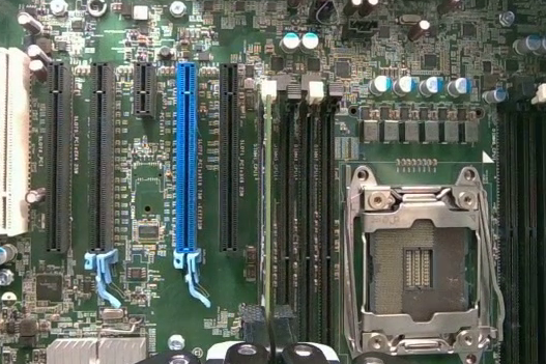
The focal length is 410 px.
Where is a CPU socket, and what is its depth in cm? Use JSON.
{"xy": [421, 264], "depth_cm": 20.4}
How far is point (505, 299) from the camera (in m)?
0.206
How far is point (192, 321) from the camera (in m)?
0.200
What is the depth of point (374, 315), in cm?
20.0
